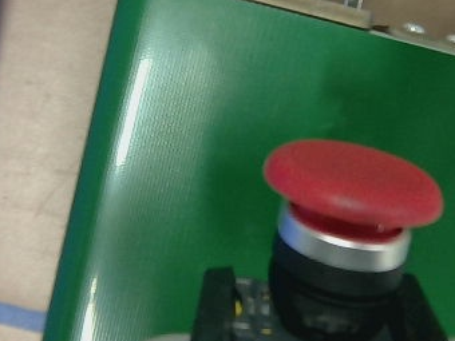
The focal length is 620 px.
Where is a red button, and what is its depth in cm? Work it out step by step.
Position in the image: (337, 179)
Edges: (267, 163), (442, 204)
Size in the image = sqrt((442 - 267)^2 + (204 - 163)^2) = 180 px
True size: about 4.2 cm
Distance = focal length * true size / size in the image = 620 * 4.2 / 180 = 14.5 cm
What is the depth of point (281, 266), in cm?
14.0
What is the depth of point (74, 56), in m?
0.26
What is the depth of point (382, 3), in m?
0.26
